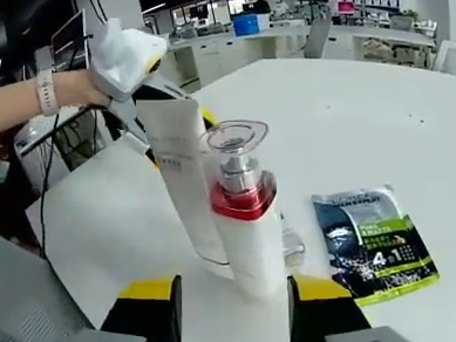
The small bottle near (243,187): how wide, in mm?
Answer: about 40 millimeters
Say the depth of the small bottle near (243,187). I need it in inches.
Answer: about 5.7 inches
